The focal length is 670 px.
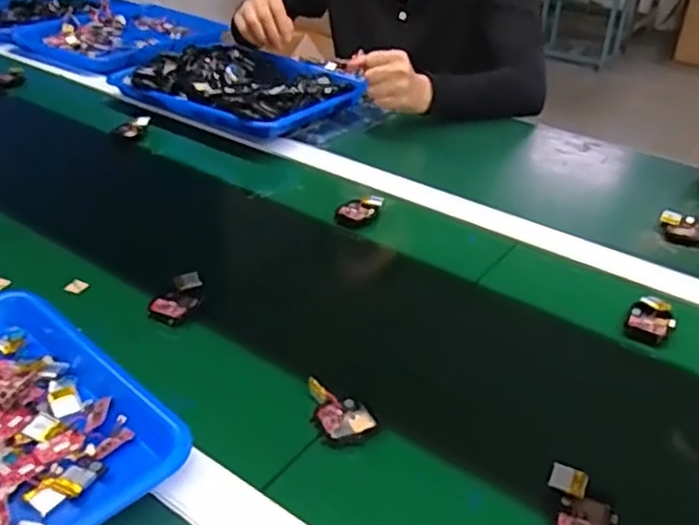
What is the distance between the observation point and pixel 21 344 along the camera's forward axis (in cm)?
52.2

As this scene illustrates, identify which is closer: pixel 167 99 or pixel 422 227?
pixel 422 227

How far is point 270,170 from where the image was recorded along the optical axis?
2.811 ft

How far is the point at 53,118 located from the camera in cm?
132.0

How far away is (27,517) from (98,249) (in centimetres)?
118.2

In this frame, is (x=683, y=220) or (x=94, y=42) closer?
(x=683, y=220)

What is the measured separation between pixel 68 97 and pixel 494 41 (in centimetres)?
64.4

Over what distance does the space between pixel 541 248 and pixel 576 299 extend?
7.7 centimetres

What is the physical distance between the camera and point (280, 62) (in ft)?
3.307

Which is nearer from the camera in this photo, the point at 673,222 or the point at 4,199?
the point at 673,222

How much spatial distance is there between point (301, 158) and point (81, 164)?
2.443 feet

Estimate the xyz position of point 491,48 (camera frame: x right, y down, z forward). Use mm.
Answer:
(214, -322, 1014)

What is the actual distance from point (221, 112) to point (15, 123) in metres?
0.706

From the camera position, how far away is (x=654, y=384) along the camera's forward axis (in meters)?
0.779

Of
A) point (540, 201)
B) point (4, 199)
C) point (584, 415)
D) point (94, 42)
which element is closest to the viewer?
point (584, 415)

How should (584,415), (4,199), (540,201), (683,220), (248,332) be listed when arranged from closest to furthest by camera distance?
(683,220), (584,415), (540,201), (248,332), (4,199)

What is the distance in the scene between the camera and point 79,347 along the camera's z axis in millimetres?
525

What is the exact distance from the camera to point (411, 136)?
3.191 feet

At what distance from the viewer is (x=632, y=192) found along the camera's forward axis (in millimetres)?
850

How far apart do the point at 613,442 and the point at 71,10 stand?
1148 millimetres

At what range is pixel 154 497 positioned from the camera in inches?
15.75

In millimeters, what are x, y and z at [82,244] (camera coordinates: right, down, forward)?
(-597, -40, 1502)

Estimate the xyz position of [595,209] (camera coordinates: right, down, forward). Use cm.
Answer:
(31.9, -6.9, 87.3)
